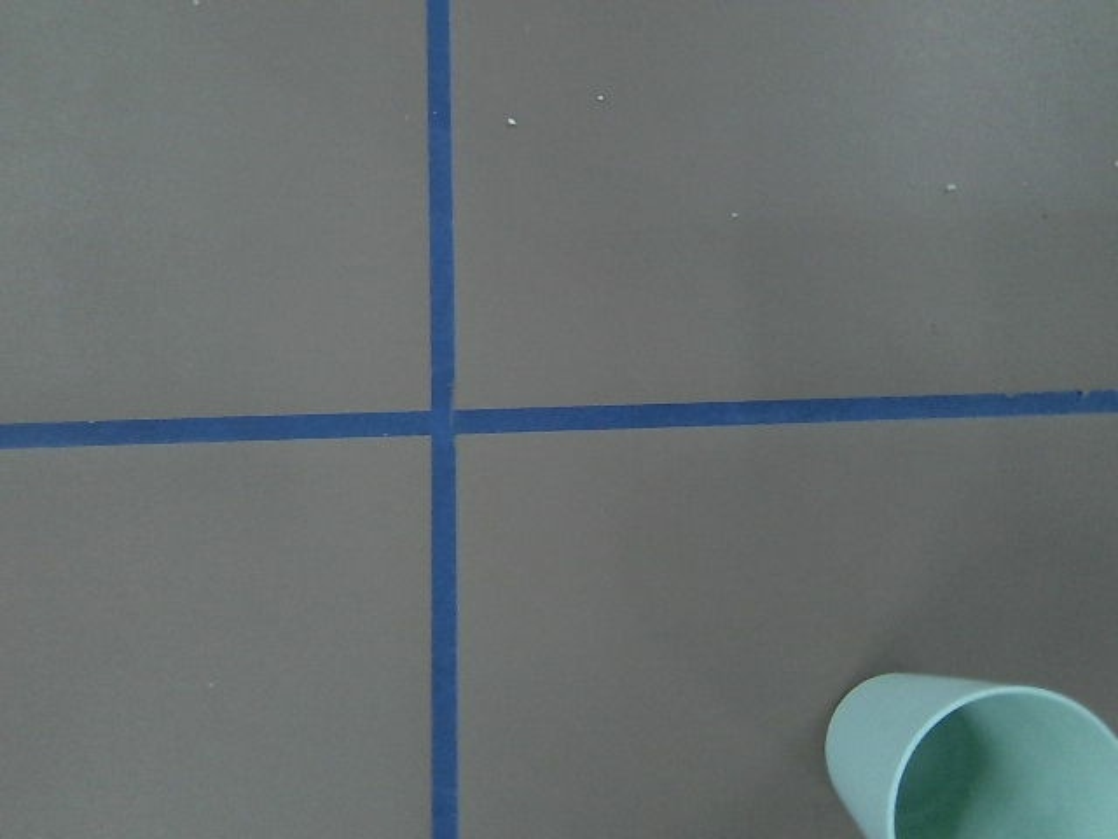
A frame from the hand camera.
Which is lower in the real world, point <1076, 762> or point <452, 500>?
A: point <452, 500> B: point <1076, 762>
A
